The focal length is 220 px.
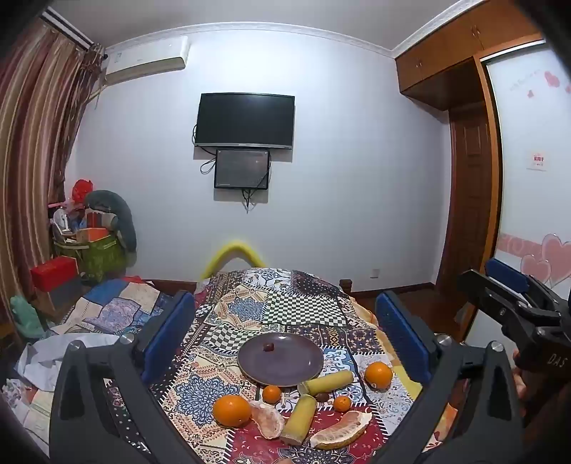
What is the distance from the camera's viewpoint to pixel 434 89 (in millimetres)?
1342

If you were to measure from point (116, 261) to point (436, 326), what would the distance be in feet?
8.783

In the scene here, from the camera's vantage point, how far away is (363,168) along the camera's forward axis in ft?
5.631

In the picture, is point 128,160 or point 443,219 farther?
point 443,219

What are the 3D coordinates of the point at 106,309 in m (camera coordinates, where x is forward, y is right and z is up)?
(0.690, -0.814, -0.360)

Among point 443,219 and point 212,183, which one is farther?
point 443,219

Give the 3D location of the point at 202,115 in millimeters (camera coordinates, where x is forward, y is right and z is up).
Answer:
(1388, -627, 856)

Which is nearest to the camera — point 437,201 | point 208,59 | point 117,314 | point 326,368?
point 326,368

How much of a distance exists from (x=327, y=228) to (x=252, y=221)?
609 millimetres

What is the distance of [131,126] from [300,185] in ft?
5.083

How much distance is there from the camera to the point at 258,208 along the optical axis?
1660 millimetres

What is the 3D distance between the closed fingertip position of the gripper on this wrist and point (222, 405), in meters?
0.284

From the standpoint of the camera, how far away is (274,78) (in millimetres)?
1472

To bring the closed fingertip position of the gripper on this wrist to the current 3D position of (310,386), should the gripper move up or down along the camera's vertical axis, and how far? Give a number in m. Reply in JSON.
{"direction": "down", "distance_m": 0.257}

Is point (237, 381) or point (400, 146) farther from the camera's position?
point (400, 146)

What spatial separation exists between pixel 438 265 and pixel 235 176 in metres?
2.264

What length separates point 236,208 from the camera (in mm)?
1634

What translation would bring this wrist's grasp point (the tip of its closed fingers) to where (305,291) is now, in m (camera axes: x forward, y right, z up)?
(0.711, 0.076, -0.208)

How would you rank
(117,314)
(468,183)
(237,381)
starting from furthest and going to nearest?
(468,183)
(117,314)
(237,381)

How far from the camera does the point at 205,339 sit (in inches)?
18.55

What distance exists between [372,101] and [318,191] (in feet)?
3.281

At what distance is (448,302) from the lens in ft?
5.701

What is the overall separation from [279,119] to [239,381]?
5.228 feet

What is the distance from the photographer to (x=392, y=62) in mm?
1559

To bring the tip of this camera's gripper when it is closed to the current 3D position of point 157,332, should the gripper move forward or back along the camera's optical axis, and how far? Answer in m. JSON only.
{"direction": "back", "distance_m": 0.058}

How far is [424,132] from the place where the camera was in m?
1.744

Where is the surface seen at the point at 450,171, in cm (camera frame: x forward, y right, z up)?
(179.3, 174.9, 63.0)
